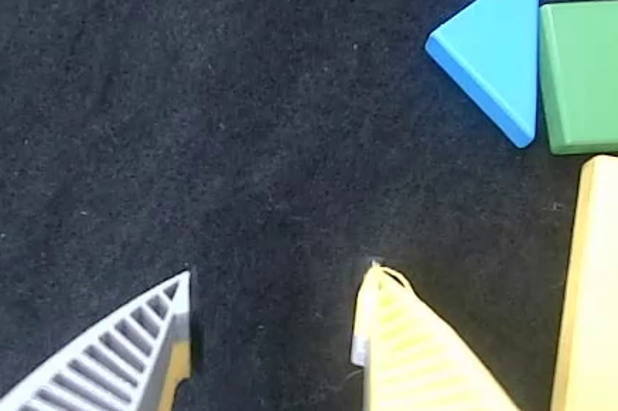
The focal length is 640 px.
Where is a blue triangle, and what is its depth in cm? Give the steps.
Pixel: (492, 54)
Edge pixels: (426, 51), (537, 53)
Size in pixels = √((537 - 426)² + (53 - 51)²) = 111 px
Actual size ≈ 2.4 cm
Distance = focal length × actual size / size in pixels = 640 × 2.4 / 111 = 13.8 cm
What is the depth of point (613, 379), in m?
0.132
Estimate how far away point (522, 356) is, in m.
0.139
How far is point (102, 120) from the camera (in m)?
0.159
